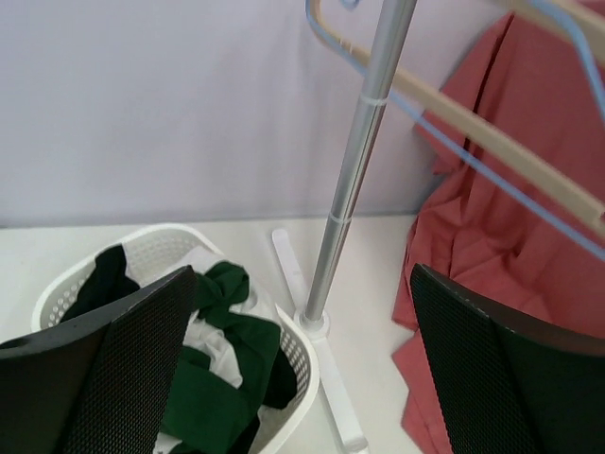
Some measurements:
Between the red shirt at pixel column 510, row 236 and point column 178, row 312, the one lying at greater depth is the red shirt at pixel column 510, row 236.
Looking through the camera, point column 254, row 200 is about 67 cm away.
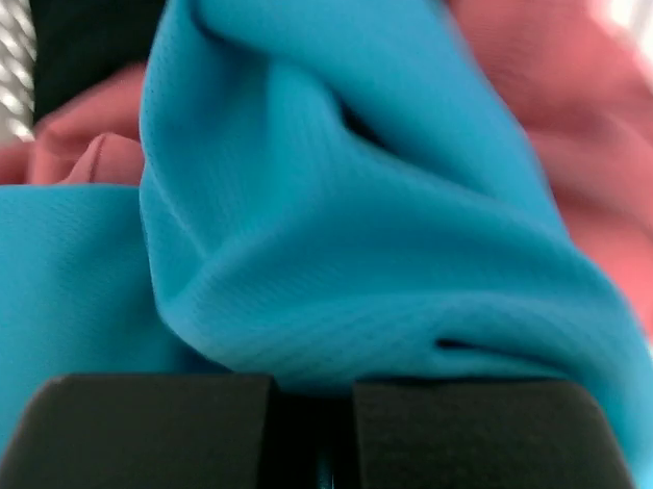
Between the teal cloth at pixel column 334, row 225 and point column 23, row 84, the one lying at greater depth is point column 23, row 84.
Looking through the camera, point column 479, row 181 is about 7 cm away.
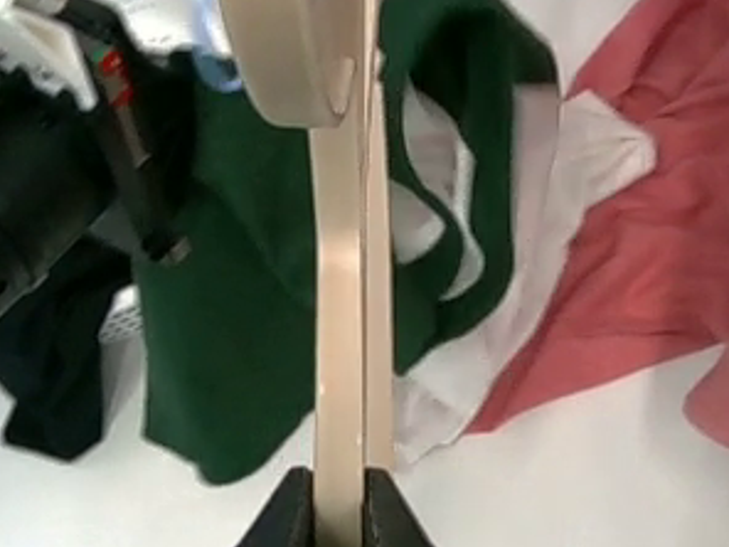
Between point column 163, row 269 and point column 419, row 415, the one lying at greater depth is point column 419, row 415.
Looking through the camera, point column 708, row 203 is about 65 cm away.
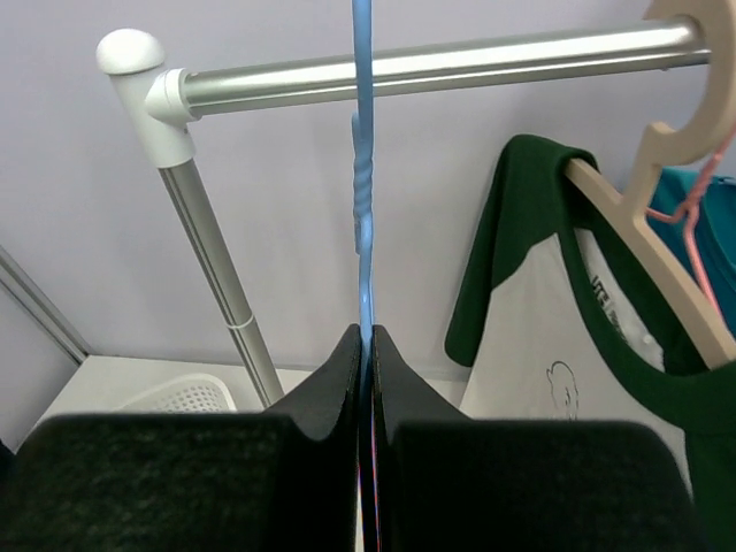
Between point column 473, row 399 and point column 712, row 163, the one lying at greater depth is point column 473, row 399.
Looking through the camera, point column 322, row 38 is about 42 cm away.
